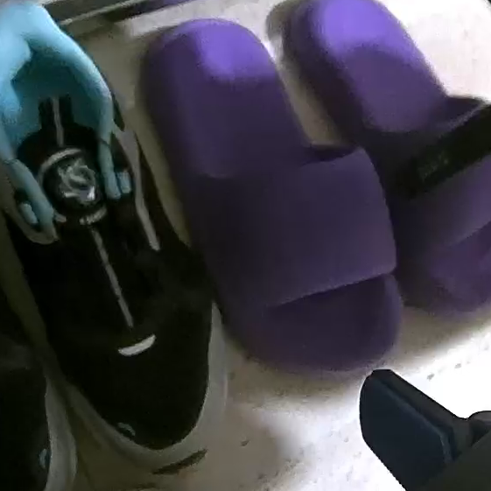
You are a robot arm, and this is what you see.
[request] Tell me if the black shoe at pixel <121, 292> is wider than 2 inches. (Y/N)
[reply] Y.
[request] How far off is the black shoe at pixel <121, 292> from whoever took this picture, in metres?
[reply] 0.320 metres.
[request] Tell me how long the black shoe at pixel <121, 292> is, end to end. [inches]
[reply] 10.0 inches.
